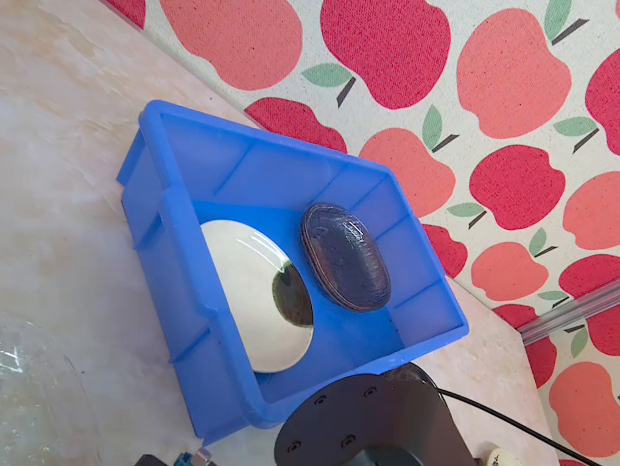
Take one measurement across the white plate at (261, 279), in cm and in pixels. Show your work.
Real size ≈ 14.8 cm
Edges: (240, 223), (291, 365)
Apparent size = √((291 − 240)² + (365 − 223)²) = 151 px
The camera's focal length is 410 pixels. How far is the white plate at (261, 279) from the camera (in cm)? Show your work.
Distance from the camera = focal length × real size / apparent size = 410 × 14.8 / 151 = 40.2 cm
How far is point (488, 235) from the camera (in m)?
0.798
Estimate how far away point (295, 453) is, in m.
0.163
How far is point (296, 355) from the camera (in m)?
0.401
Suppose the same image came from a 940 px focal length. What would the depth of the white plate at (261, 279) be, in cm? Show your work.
Distance from the camera = focal length × real size / apparent size = 940 × 14.8 / 151 = 92.1 cm
